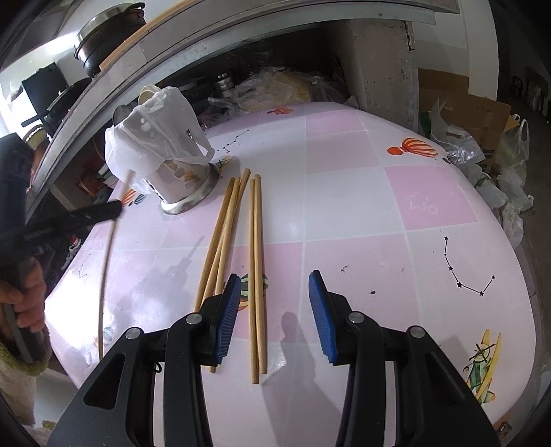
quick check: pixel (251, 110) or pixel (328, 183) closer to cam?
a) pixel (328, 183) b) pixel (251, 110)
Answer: a
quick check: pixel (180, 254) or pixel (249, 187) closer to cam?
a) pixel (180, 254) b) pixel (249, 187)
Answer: a
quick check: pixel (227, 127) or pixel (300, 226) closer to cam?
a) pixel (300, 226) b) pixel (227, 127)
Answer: a
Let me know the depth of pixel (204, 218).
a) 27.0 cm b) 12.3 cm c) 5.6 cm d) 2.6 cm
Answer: a
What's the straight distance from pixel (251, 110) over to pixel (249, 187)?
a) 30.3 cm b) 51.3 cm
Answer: a
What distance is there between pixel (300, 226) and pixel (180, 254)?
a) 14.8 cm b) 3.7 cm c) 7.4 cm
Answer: a
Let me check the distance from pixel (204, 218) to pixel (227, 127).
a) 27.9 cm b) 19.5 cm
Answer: a
